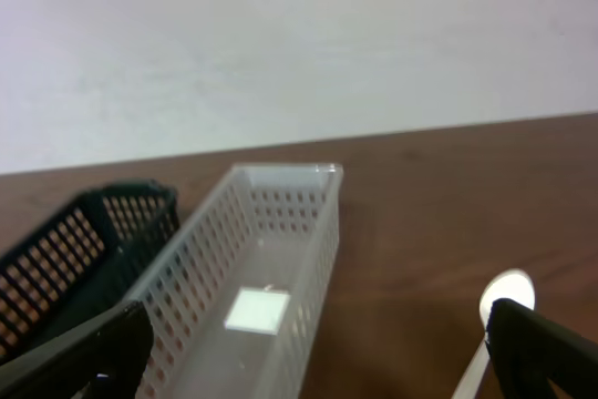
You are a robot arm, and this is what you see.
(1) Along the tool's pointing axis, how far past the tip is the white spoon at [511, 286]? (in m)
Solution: 0.178 m
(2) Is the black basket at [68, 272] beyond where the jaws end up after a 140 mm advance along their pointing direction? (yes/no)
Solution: yes
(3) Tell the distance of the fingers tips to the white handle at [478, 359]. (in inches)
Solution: 9.2 in
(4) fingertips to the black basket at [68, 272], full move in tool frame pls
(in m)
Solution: left 0.258 m, down 0.155 m, forward 0.234 m
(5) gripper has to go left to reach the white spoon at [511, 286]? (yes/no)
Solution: no
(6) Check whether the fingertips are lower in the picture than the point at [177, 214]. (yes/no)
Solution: yes
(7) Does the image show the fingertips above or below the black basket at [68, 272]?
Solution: below
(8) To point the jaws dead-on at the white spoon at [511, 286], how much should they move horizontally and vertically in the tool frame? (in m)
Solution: right 0.170 m, down 0.126 m
